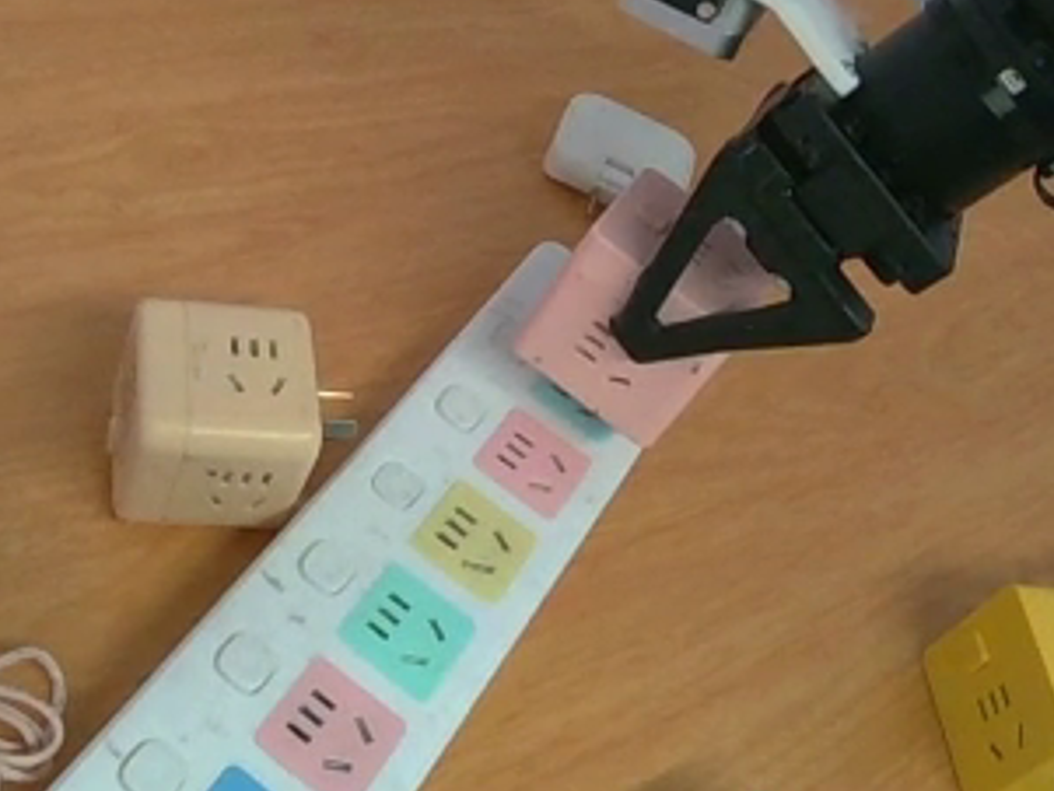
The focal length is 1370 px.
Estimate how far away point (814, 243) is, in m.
0.387
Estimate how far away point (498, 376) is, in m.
0.497
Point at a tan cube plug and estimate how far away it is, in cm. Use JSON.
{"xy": [218, 432], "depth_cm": 41.4}
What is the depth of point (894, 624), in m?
0.513
